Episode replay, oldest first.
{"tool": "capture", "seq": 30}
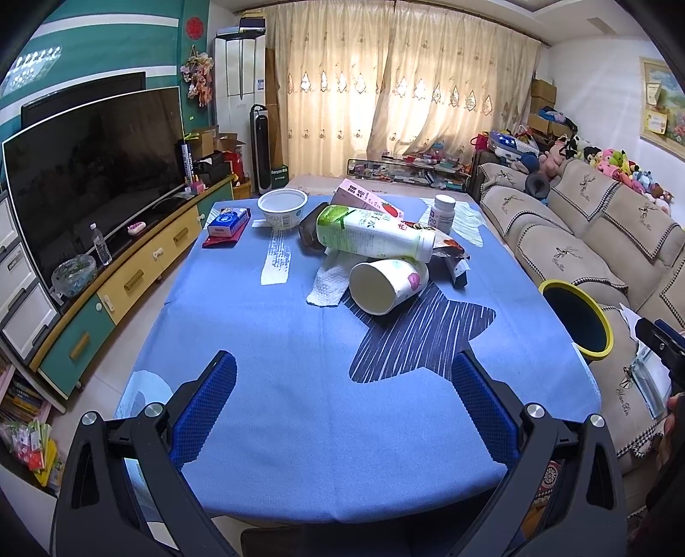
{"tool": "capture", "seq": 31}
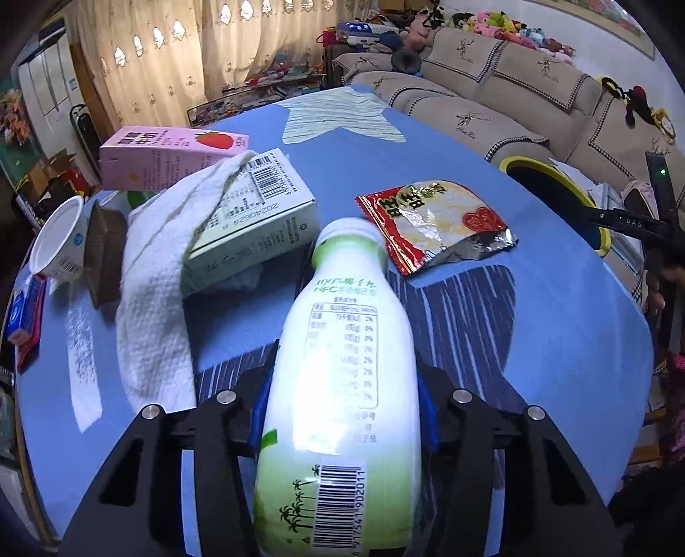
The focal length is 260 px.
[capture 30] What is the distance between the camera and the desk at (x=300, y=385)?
Roughly 248 mm from the viewpoint.
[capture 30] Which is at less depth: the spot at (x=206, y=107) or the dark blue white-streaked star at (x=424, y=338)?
It's the dark blue white-streaked star at (x=424, y=338).
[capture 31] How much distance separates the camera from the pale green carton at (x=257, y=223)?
I'd estimate 123 mm.
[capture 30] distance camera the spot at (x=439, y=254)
It's about 364 mm away.
